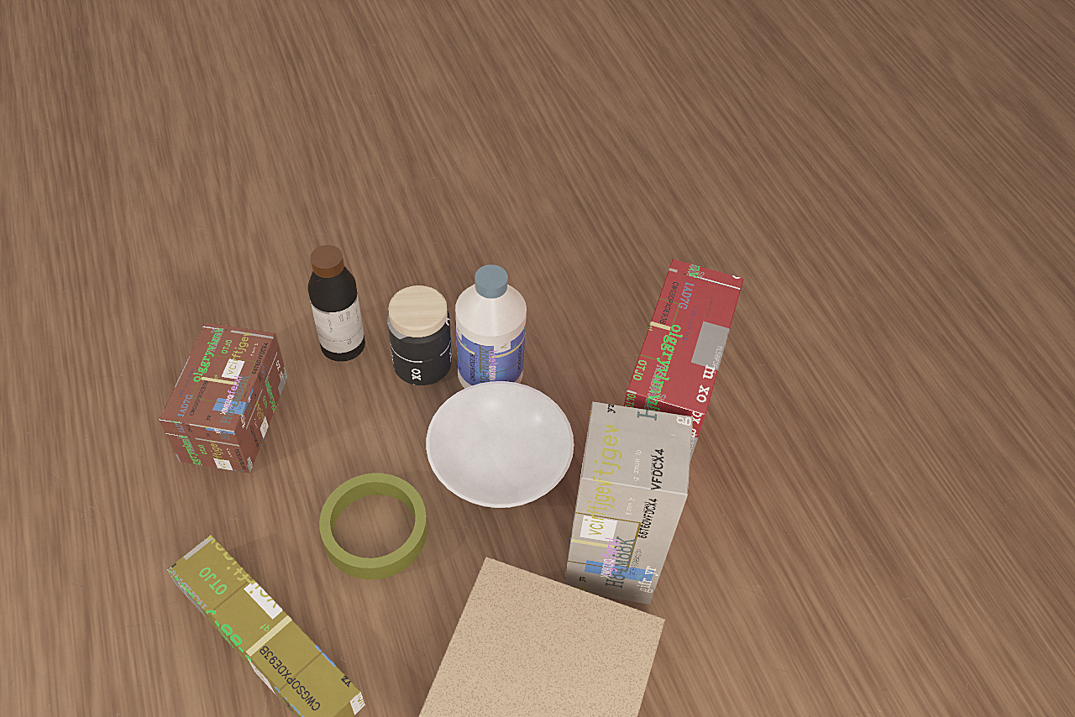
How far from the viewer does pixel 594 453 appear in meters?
0.72

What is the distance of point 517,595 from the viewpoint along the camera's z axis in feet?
2.60

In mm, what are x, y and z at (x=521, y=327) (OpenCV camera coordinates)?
(-15, -29, 920)

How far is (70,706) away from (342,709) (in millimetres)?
227

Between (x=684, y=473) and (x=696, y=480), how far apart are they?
23.5 centimetres

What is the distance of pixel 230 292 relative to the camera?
1053 millimetres

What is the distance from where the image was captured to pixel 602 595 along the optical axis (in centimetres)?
86.2

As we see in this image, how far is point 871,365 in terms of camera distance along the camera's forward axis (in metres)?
1.03

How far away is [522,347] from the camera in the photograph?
0.95m

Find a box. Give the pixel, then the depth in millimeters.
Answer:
(628, 500), 720 millimeters

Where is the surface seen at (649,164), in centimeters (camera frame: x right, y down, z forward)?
(13.9, -24.0, 120.5)

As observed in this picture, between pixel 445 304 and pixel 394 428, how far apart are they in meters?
0.14

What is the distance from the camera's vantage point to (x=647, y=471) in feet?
2.33

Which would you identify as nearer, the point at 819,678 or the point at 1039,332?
the point at 819,678

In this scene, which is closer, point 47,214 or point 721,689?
point 721,689

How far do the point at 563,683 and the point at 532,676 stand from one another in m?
0.03

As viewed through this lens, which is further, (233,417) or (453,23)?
(453,23)

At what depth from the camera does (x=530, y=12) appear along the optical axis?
1.39 metres
